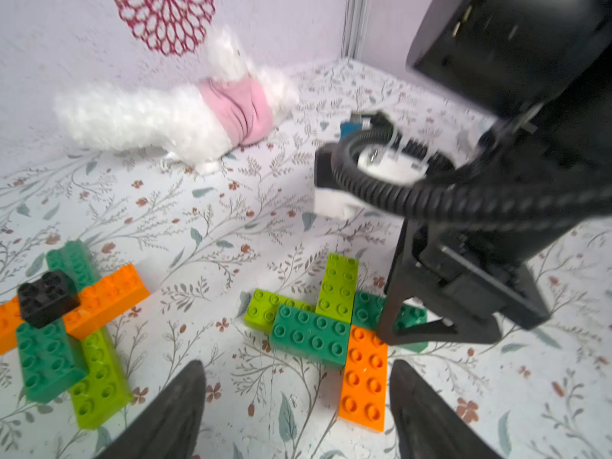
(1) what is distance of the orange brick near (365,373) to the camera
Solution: About 8.1 in from the camera.
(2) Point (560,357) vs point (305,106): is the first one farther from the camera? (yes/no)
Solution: no
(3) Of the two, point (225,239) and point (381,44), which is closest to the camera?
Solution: Point (225,239) is nearer.
